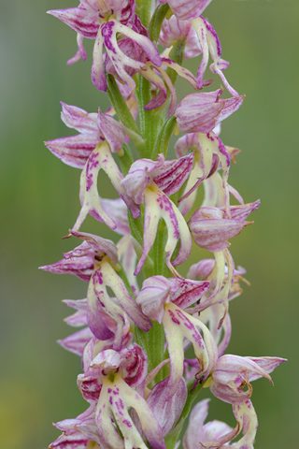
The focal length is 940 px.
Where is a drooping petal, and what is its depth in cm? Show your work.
Pixel: (193, 335)
Opposite edges: (174, 304), (198, 377)
Size in pixels = √((198 - 174)² + (377 - 304)²) = 77 px
Physical size ≈ 1.3 cm
Distance from the camera = focal length × physical size / size in pixels = 940 × 1.3 / 77 = 15.9 cm
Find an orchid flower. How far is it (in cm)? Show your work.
Pixel: (178, 322)
Opposite edges: (162, 276), (204, 378)
Size in pixels = √((204 - 162)² + (378 - 276)²) = 110 px
Physical size ≈ 1.9 cm
Distance from the camera = focal length × physical size / size in pixels = 940 × 1.9 / 110 = 16.2 cm
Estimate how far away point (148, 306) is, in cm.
16.3
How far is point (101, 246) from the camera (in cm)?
17.3
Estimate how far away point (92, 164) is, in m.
0.172
